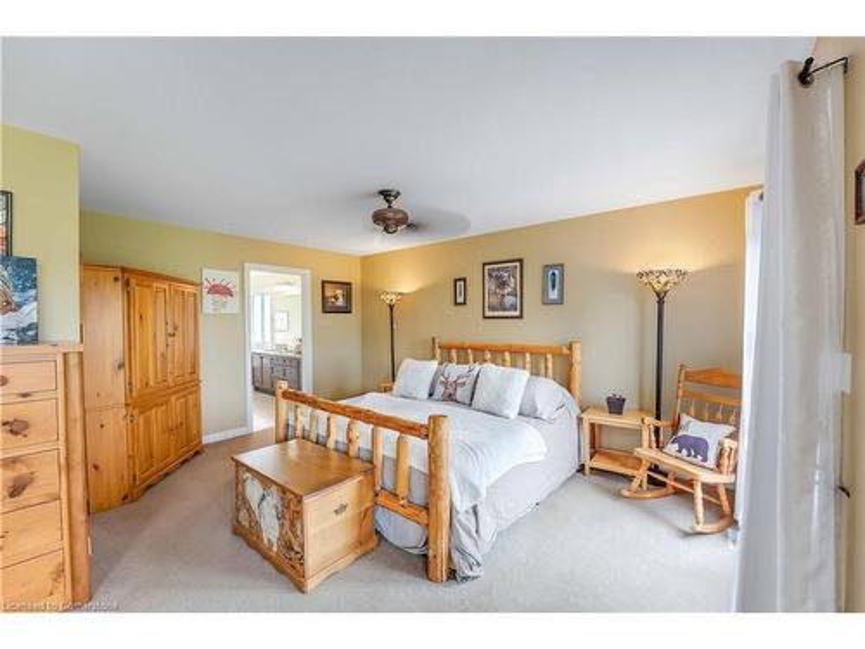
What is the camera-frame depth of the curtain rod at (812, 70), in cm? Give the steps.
Edges: (797, 75), (849, 58)
Physical span across the view ≈ 15.6 cm
Span in the image = √((849 - 797)² + (75 - 58)²) = 55 px
Focal length ≈ 360 px
Depth = focal length × physical span / span in the image = 360 × 15.6 / 55 = 102.1 cm
